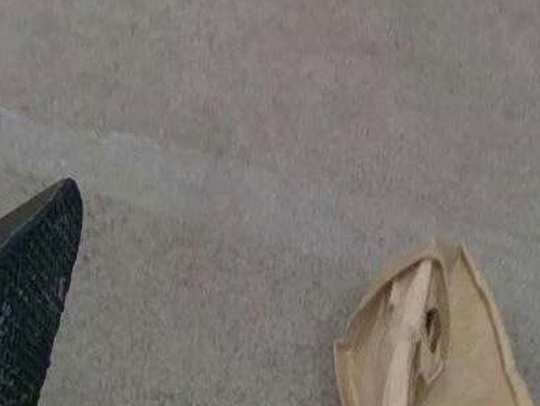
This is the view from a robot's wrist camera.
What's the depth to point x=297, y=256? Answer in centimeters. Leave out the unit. 34.5
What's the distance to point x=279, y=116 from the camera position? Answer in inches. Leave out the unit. 15.9
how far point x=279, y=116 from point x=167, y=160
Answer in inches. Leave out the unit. 2.9
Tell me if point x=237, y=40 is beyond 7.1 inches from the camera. Yes
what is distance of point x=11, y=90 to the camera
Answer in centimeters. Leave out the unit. 39.7
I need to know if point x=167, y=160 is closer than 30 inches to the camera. Yes
